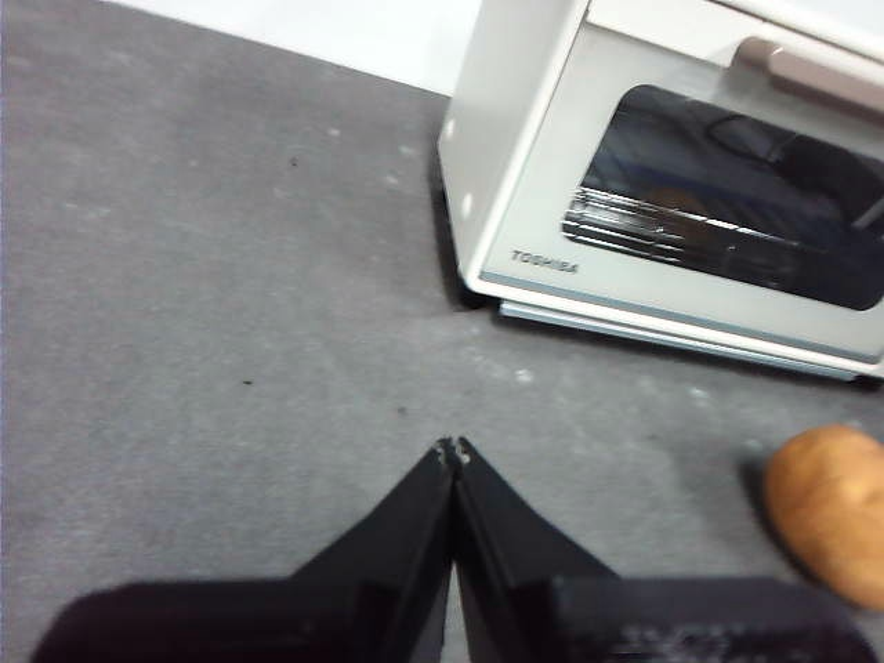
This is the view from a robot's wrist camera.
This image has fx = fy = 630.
**The beige handle at x=796, y=75 — how much sideways and how much up or down to line up (mm)? Reply in plain English.**
Centering the claw on the beige handle at x=796, y=75 means moving it 146 millimetres to the right and 80 millimetres up.

**Given the gripper's current pointing direction, how far ahead of the fingertips is the beige handle at x=796, y=75 (mm)? Reply in plain English.**
For the fingertips to be even with the beige handle at x=796, y=75, the arm must advance 187 millimetres.

